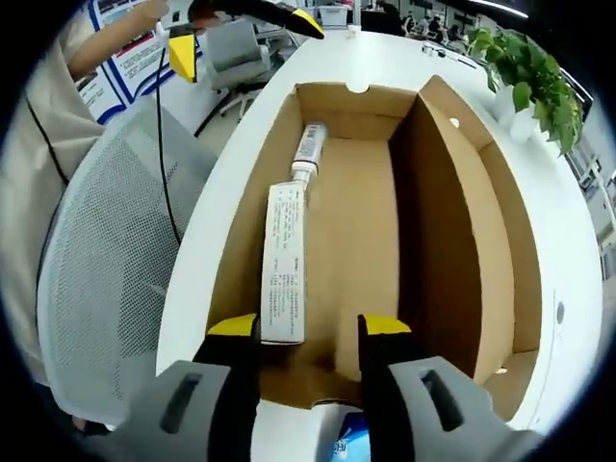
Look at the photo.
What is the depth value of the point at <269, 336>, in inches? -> Roughly 4.2 in.
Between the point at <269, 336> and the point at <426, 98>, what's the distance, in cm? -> Roughly 29.4 cm.
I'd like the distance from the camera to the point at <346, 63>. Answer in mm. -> Roughly 449 mm.
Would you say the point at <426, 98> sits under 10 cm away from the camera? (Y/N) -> N.
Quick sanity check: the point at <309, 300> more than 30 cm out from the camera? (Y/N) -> N.
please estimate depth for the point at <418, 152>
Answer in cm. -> Roughly 19.0 cm.
